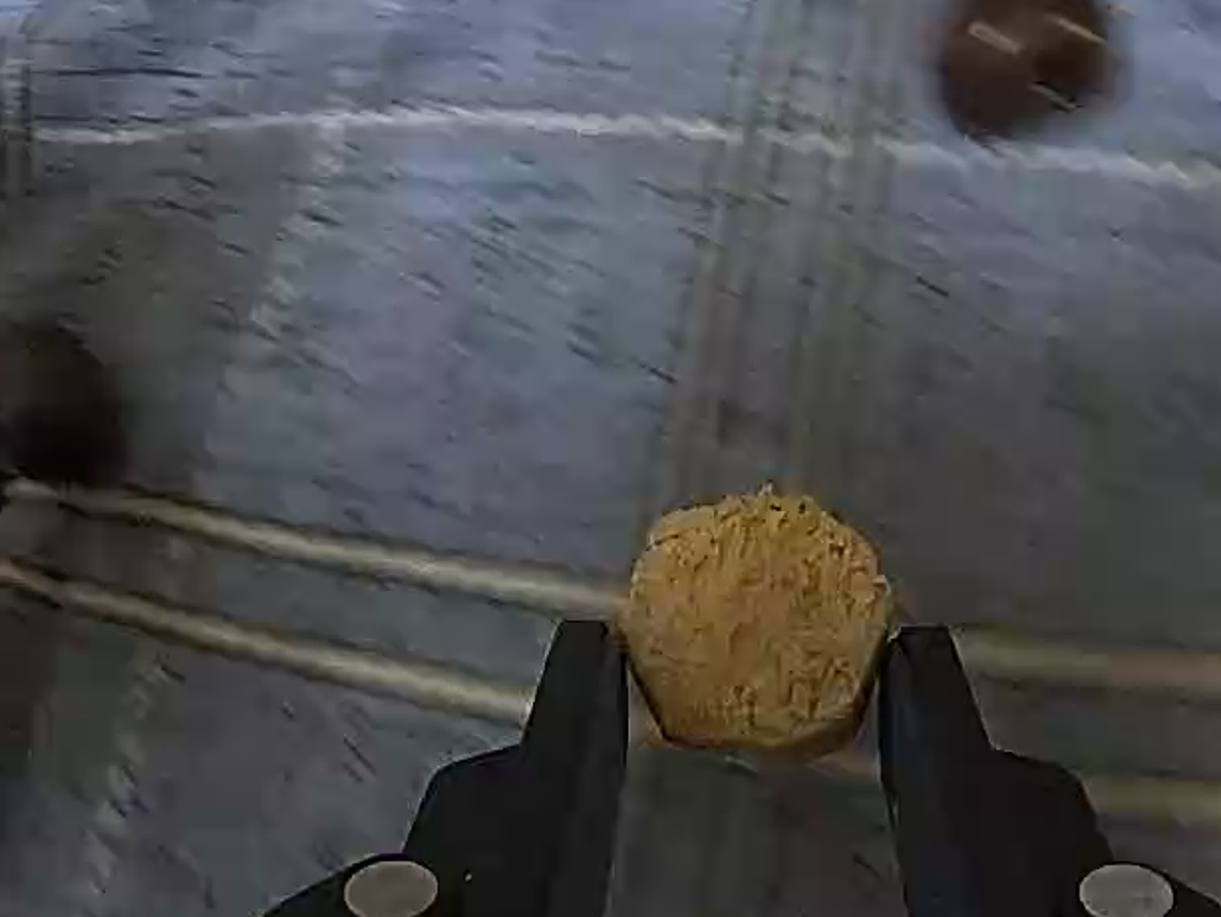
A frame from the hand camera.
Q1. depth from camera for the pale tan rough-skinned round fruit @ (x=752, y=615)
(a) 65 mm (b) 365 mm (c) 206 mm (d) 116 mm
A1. (d)

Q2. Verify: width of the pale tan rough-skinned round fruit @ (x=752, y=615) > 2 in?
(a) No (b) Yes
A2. (a)

